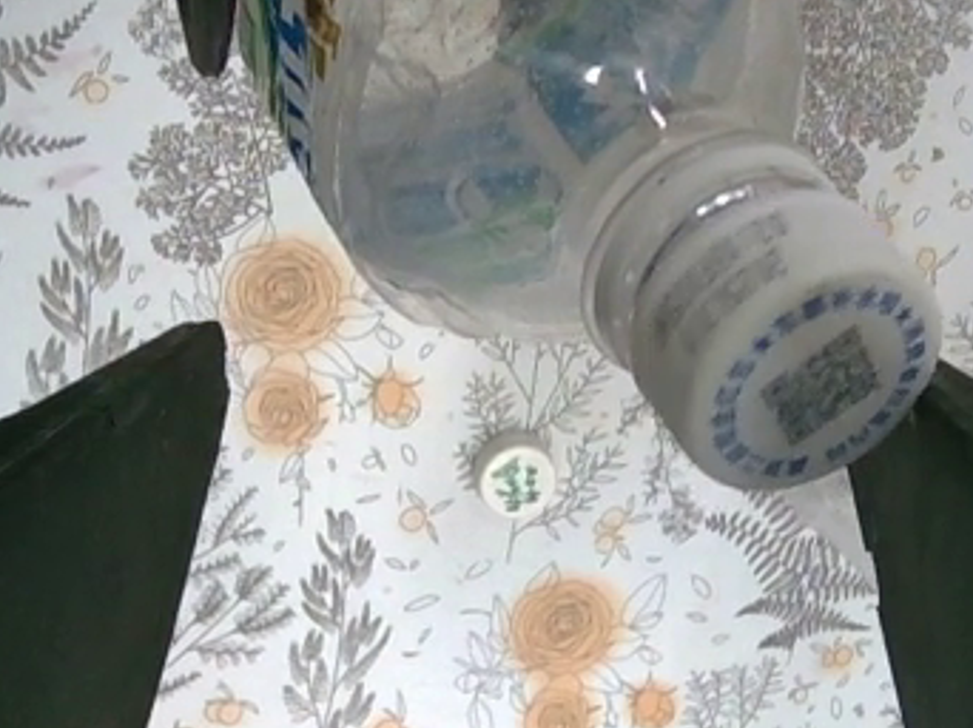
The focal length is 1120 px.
1. fingertips—the printed code @ <837, 376> distance?
51 millimeters away.
2. Report the distance the small white cap @ <516, 476> lies ahead of the fingertips along the gripper's heading.
Around 103 millimeters forward.
3. Forward distance along the gripper's pointing direction, fingertips to the labelled bottle @ <522, 41>?
Approximately 19 millimeters.
